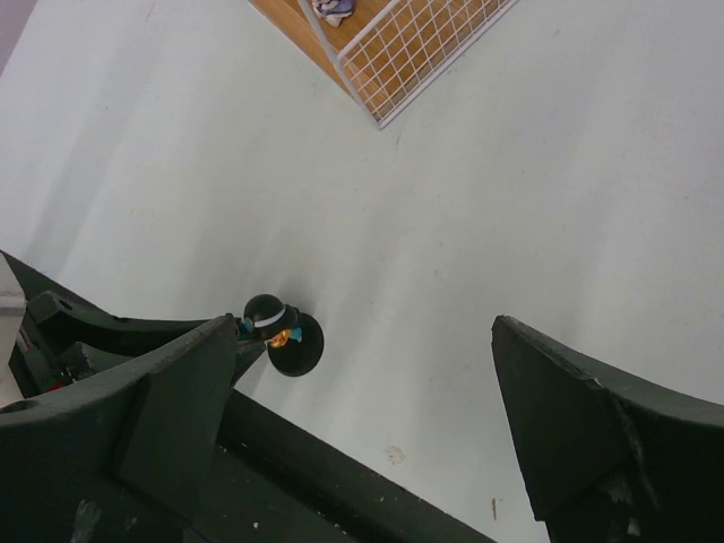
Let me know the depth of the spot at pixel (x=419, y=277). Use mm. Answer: I'd estimate 302 mm.
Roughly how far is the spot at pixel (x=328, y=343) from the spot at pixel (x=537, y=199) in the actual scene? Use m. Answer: Straight line: 0.172 m.
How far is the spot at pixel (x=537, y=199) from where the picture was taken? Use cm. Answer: About 28.3 cm from the camera.
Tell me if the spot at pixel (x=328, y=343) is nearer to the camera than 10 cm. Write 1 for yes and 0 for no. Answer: 0
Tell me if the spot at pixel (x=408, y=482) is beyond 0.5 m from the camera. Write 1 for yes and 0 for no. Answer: 0
